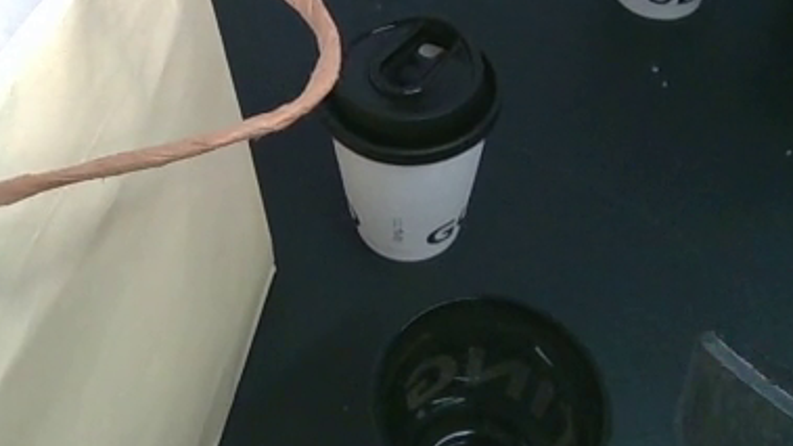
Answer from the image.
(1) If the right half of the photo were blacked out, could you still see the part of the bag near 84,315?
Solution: yes
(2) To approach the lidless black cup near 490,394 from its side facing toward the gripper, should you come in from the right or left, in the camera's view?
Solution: left
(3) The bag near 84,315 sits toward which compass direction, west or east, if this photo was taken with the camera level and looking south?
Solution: east
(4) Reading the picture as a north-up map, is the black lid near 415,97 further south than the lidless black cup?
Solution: no
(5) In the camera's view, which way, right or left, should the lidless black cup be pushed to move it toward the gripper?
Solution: left
